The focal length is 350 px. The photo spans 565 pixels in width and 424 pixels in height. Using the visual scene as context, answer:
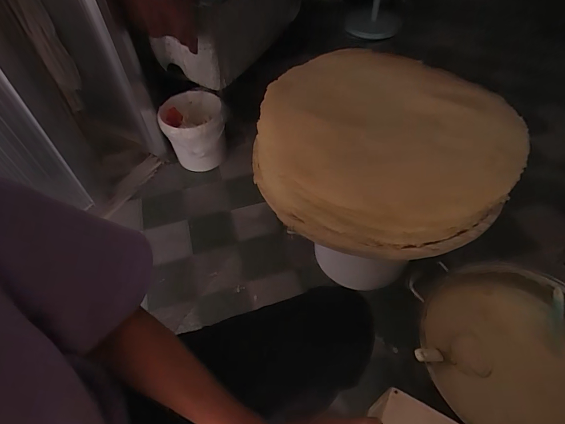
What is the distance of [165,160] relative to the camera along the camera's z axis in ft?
4.30

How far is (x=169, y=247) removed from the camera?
1.08 metres

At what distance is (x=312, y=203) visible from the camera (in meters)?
0.59

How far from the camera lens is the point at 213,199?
47.10 inches

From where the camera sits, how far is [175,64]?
1.18 metres

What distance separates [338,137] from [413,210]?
20.3 cm

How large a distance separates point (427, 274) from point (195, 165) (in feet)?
2.72

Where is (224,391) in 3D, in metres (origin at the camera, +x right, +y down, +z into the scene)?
(-0.059, 0.184, 0.357)

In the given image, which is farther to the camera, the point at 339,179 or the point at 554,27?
the point at 554,27

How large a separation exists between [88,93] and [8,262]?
119.7 cm

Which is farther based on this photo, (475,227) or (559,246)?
(559,246)

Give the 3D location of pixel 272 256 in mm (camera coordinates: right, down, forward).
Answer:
(-31, 127, 1006)

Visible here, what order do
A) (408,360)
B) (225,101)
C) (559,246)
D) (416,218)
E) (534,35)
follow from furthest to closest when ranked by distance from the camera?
(534,35), (225,101), (559,246), (408,360), (416,218)

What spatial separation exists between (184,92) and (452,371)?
1139mm

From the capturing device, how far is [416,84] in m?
0.72

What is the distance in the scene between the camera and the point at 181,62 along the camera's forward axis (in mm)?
1165

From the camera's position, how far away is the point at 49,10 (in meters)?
1.00

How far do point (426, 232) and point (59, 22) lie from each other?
1159mm

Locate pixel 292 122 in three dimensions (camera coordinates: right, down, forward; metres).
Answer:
(0.018, -0.173, 0.675)

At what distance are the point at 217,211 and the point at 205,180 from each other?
0.448 ft

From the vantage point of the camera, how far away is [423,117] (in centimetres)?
68.3

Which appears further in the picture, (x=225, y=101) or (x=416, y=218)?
(x=225, y=101)

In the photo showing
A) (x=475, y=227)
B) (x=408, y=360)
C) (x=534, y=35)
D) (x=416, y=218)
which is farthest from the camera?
(x=534, y=35)
